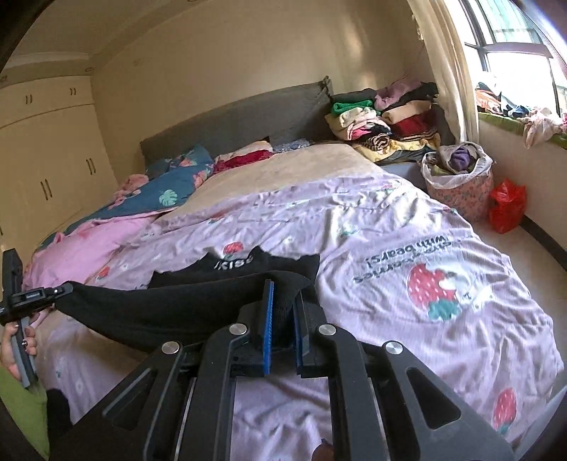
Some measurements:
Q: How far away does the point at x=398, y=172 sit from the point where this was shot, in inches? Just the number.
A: 55.7
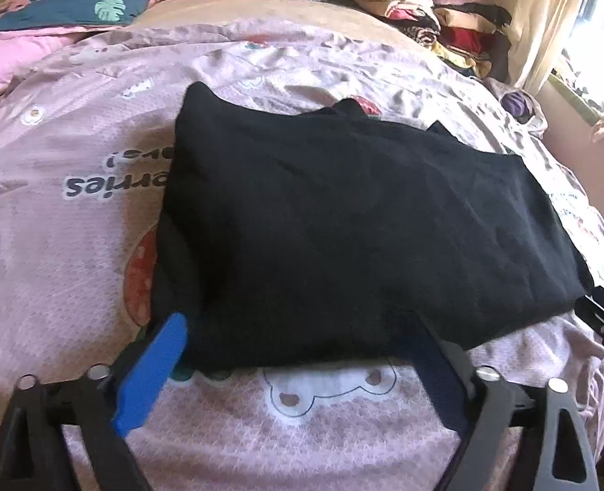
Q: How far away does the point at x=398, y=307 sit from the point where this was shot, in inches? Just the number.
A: 5.7
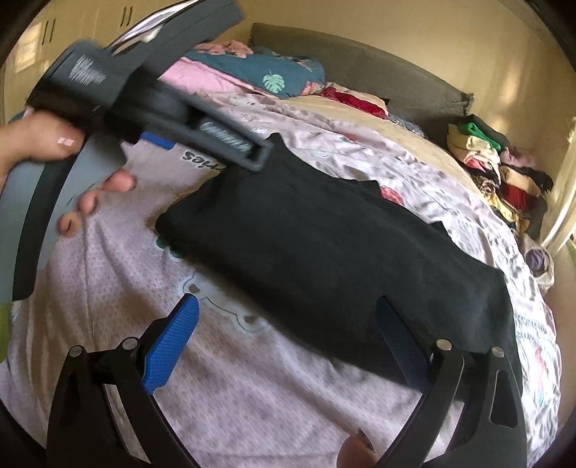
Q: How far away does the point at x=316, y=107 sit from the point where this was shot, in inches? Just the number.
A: 35.3
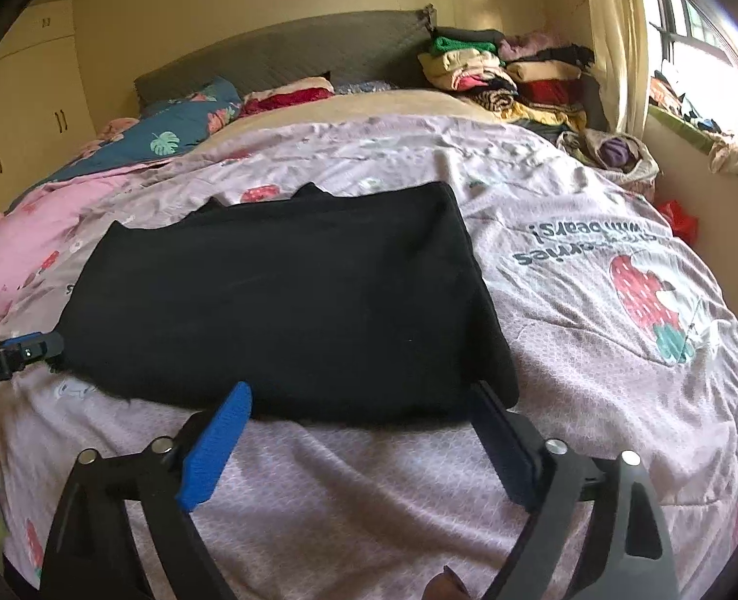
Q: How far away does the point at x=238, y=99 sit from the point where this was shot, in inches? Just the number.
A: 50.8
